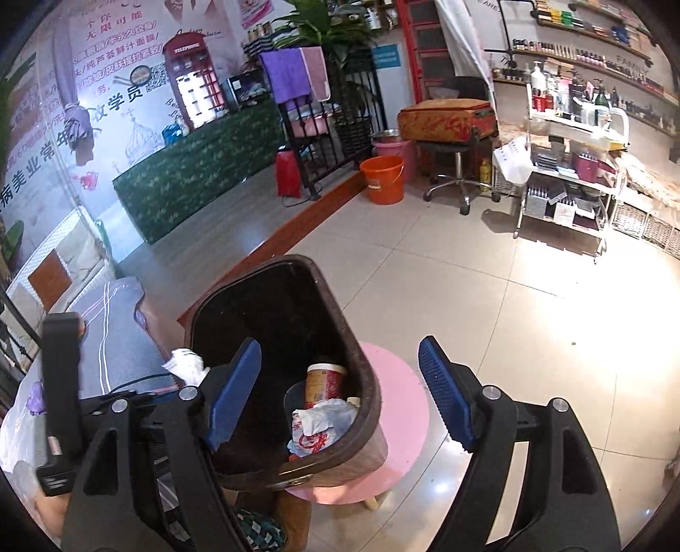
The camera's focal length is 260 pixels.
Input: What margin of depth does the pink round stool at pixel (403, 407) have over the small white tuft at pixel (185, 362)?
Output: Roughly 241 millimetres.
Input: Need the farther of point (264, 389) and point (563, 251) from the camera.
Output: Point (563, 251) is deeper.
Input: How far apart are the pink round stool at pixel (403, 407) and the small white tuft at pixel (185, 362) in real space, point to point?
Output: Around 396 millimetres.
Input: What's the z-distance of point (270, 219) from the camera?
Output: 1578 millimetres, roughly.
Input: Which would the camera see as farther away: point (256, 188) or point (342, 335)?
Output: It's point (256, 188).
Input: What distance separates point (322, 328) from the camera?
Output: Maybe 439 millimetres.
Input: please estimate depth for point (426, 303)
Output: About 999 millimetres.
